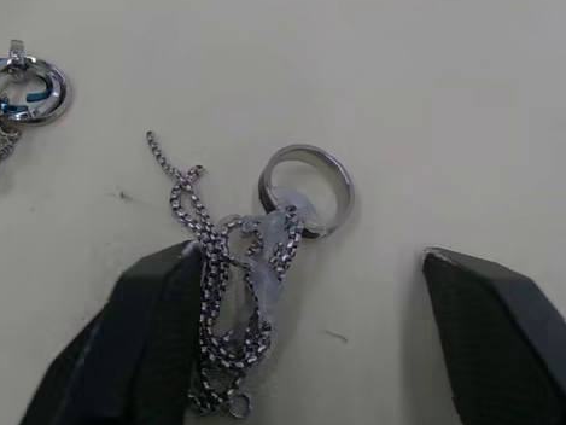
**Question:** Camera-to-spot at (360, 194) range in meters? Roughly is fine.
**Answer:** 0.11 m

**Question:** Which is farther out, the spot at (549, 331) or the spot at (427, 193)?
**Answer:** the spot at (427, 193)

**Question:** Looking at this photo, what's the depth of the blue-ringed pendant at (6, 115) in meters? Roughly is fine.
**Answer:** 0.11 m

